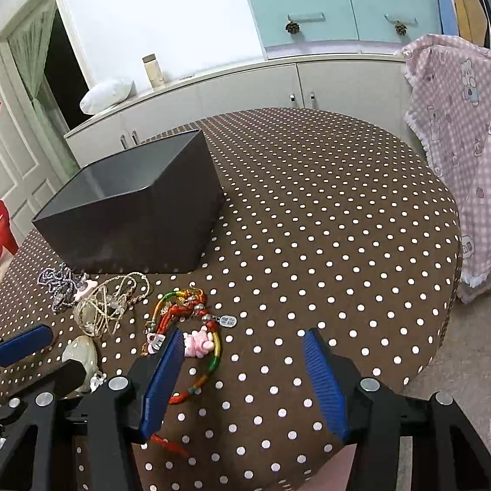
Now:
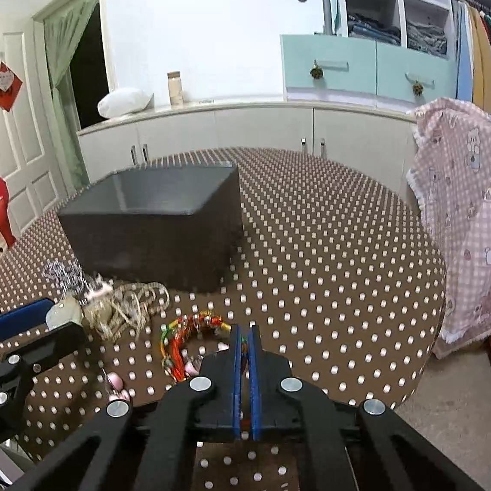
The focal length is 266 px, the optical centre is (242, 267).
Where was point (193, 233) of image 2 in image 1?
[154, 211]
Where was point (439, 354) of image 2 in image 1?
[464, 298]
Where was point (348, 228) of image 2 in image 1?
[341, 178]
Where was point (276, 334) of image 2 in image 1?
[263, 306]
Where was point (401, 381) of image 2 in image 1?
[415, 349]
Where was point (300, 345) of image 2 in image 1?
[291, 315]
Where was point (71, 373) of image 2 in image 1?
hidden
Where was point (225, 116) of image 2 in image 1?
[207, 87]
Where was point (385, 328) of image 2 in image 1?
[392, 285]
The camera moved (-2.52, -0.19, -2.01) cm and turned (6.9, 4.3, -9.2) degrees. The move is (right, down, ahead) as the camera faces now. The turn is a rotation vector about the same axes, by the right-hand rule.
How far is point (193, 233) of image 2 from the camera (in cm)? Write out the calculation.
Same point in image 1: (154, 211)
Lens distortion: too large to triangulate
Depth ≈ 16.0 cm
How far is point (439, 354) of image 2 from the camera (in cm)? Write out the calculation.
Same point in image 1: (464, 298)
Lens distortion: too large to triangulate
Depth ≈ 75.6 cm
